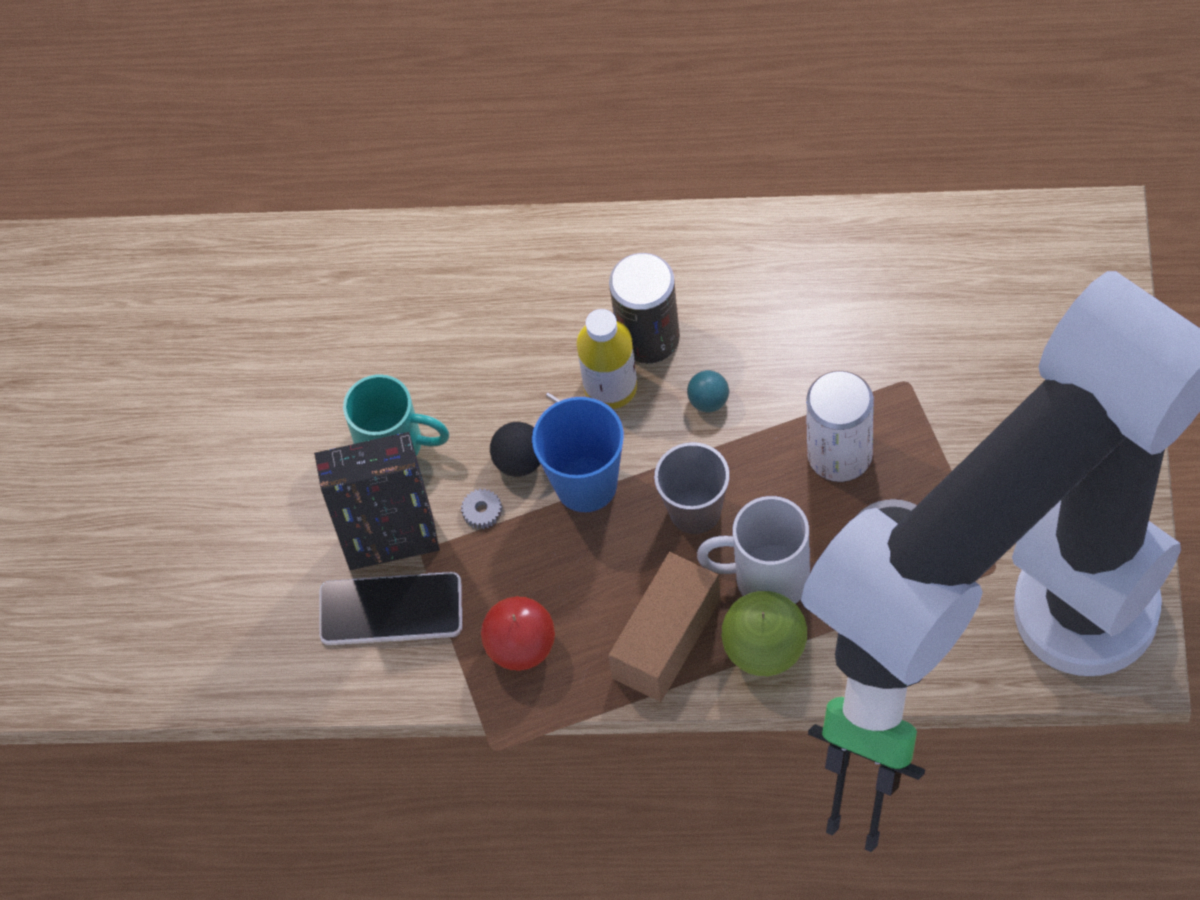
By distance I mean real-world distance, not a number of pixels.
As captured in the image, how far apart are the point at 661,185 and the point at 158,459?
114.4 centimetres

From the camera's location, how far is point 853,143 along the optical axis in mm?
3993

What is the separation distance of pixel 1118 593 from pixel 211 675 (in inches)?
35.40

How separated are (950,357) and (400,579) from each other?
2.008 feet

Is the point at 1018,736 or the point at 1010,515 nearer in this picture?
the point at 1010,515

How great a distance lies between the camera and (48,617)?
9.754ft

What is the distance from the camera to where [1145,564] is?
2707 millimetres

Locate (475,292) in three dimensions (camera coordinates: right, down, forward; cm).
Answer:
(-13.2, -16.7, 311.2)

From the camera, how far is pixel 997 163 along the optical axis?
3961 mm

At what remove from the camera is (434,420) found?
2965 millimetres

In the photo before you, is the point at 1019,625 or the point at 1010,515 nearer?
the point at 1010,515

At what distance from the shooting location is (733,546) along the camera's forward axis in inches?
112.47

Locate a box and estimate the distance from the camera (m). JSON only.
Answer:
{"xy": [377, 500], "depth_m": 2.851}

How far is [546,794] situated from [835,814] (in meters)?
0.952

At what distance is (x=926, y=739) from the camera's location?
141.27 inches

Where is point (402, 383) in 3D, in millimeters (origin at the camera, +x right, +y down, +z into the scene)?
(-200, -67, 2973)

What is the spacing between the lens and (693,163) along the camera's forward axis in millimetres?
3997

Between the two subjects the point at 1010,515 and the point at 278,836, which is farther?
the point at 278,836
